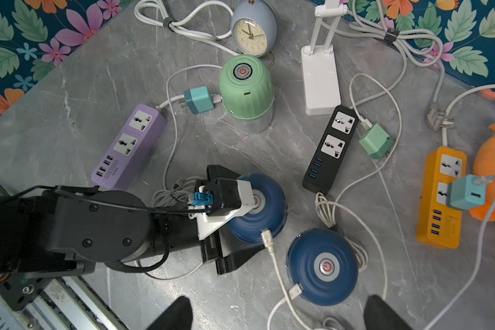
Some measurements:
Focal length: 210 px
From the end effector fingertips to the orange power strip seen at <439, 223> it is 35.8cm.
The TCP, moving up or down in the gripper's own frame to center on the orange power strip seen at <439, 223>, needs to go 11.3cm down.
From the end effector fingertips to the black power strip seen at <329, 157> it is 31.0cm.
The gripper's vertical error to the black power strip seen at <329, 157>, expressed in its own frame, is 3.7cm down.
